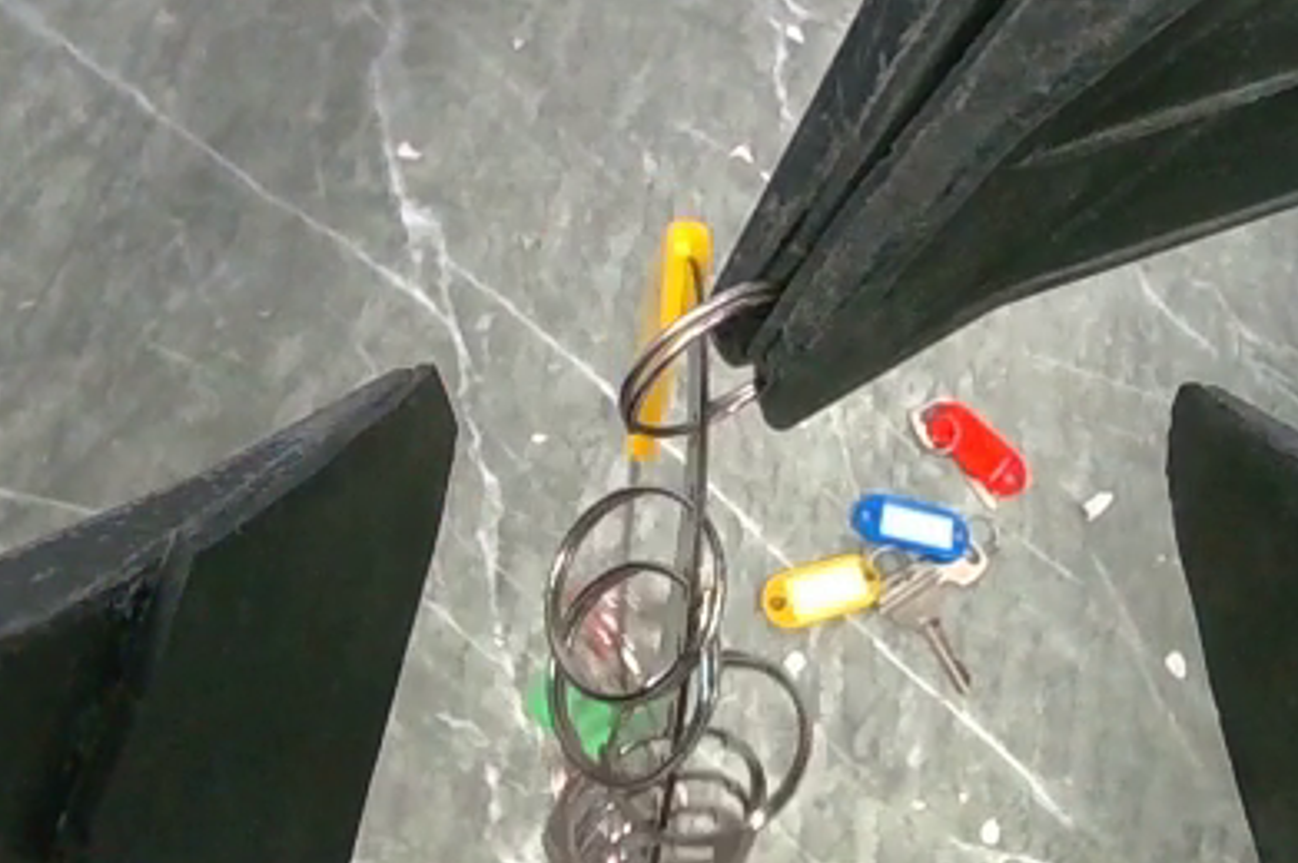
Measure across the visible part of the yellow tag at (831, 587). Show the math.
Physical span ≈ 4.7 cm
Endpoints: (766, 606), (878, 575)
Apparent span = √((878 - 766)² + (606 - 575)²) = 116 px
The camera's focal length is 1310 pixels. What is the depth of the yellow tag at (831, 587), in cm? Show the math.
Distance from the camera = focal length · physical span / apparent span = 1310 · 4.7 / 116 = 53.1 cm
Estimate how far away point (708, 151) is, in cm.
59.7
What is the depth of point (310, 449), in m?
0.118
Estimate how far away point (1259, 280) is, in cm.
64.1
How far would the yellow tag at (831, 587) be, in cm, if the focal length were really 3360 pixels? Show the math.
Distance from the camera = focal length · physical span / apparent span = 3360 · 4.7 / 116 = 136.1 cm
